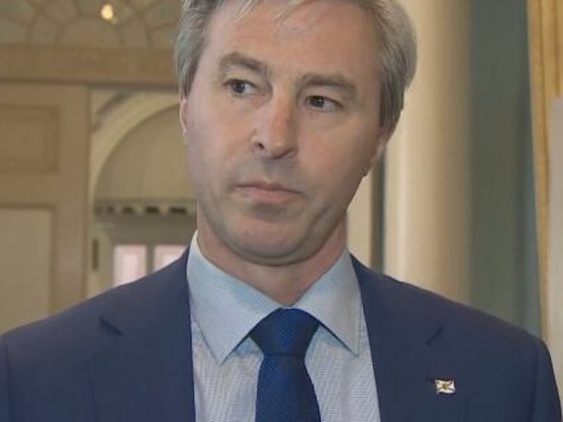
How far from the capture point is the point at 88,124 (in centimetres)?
1148

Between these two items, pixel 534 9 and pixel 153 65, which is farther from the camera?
pixel 153 65

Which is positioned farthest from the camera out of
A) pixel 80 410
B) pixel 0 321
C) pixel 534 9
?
pixel 0 321

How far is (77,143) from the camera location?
11.3 meters

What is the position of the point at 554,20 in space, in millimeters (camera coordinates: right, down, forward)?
(1356, -946, 7539)

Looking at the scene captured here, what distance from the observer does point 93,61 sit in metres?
11.4

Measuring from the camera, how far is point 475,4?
1195cm

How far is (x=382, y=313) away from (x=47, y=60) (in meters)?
9.65

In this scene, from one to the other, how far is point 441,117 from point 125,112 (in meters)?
19.0

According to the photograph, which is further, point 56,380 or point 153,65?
point 153,65

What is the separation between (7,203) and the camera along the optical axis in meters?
11.3

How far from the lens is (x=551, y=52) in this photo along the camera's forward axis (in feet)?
24.8

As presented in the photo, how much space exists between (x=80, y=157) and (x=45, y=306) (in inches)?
44.8

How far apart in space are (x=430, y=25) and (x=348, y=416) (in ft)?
24.9

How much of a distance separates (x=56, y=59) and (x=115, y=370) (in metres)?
9.72

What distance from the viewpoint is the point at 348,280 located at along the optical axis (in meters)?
1.92

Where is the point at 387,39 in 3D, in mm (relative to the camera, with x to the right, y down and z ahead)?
(133, -214, 1894)

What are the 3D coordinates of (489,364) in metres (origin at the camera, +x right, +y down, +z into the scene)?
(0.27, 0.20, 1.94)

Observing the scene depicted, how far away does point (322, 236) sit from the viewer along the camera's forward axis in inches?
71.8

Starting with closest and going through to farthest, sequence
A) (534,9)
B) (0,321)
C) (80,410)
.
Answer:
(80,410), (534,9), (0,321)

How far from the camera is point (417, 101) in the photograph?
9.35 m

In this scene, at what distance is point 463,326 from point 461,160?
7.50 meters

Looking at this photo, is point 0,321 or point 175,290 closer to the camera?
point 175,290
